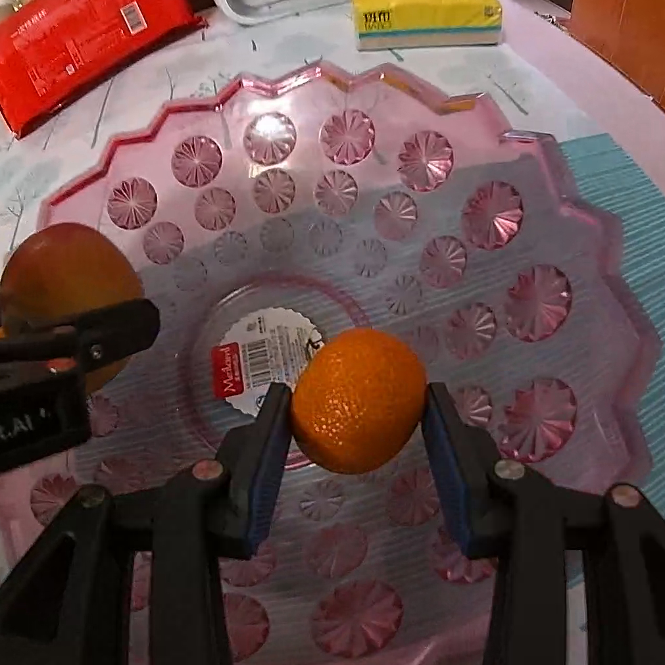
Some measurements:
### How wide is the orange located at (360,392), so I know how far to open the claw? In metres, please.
0.035 metres

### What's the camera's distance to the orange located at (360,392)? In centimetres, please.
10.2 centimetres

